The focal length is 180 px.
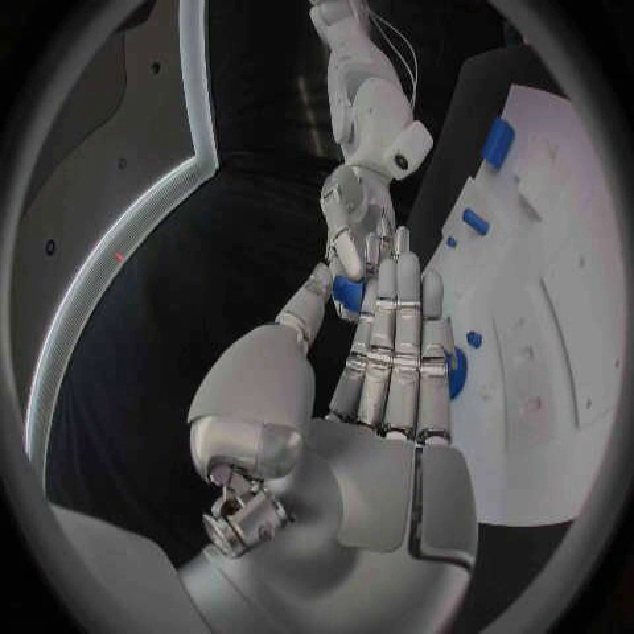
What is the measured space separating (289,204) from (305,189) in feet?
0.64

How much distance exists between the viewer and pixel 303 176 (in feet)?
3.87

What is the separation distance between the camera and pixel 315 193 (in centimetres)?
118.4

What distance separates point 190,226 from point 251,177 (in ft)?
1.96

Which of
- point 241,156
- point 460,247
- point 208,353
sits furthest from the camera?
point 241,156

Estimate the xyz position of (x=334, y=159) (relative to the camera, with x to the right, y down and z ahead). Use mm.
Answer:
(100, -855, 1025)

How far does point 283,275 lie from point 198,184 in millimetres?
1186

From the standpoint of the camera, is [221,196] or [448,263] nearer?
[448,263]

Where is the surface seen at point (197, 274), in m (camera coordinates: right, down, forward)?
(-0.665, -0.191, 0.829)

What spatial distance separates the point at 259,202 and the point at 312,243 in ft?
1.65

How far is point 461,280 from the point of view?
21.4 centimetres

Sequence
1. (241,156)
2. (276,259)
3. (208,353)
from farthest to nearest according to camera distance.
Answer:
(241,156)
(276,259)
(208,353)

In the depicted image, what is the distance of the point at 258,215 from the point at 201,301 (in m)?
0.57

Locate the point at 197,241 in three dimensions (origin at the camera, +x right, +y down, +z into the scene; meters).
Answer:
(-0.765, -0.385, 0.927)

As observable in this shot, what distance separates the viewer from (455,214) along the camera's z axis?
0.799 ft

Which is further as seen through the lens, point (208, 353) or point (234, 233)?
point (234, 233)

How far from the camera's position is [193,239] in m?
0.93

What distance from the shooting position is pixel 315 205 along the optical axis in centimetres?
112.2

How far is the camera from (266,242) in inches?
37.39

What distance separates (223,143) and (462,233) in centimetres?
179.0

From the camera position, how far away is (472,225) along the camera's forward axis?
0.16 metres

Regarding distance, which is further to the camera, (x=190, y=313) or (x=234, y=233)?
(x=234, y=233)

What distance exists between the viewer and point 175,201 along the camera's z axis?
3.413 ft
